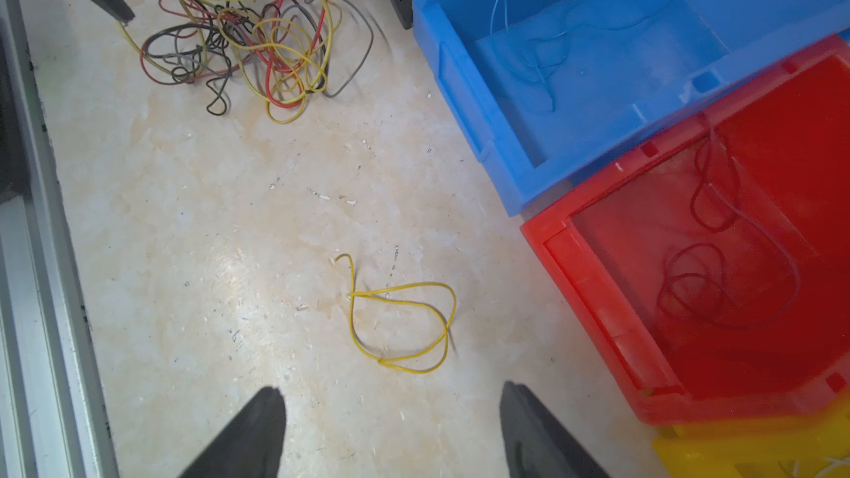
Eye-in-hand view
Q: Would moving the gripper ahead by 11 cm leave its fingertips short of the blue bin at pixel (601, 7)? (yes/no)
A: yes
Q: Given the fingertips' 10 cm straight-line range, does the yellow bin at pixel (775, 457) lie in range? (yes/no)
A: no
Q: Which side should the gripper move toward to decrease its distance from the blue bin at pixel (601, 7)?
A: right
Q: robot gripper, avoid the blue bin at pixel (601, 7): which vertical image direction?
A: down
